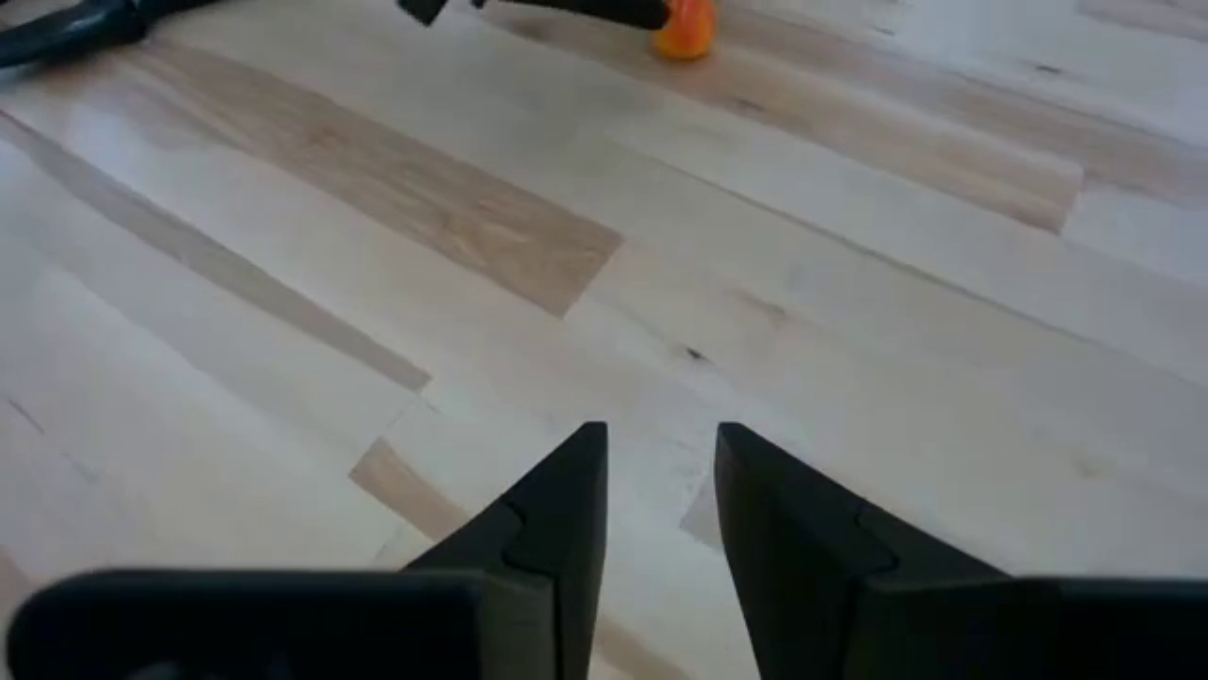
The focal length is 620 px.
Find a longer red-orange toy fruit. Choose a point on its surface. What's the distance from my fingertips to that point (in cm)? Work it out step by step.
Where the fingertips would meet: pixel (665, 449), depth ~ 10.9 cm
Longer red-orange toy fruit: pixel (686, 36), depth ~ 29.3 cm
Forward = object depth - fingertip depth = 29.3 - 10.9 = 18.4 cm
Right of the fingertips ~ 2.8 cm
Down from the fingertips ~ -16.6 cm
Straight-line distance = sqrt(forward**2 + right**2 + down**2) = sqrt(18.4**2 + 2.8**2 + (-16.6)**2) = 24.9 cm
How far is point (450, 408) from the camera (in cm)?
21.1
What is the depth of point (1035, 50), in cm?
29.5
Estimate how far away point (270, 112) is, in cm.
29.6
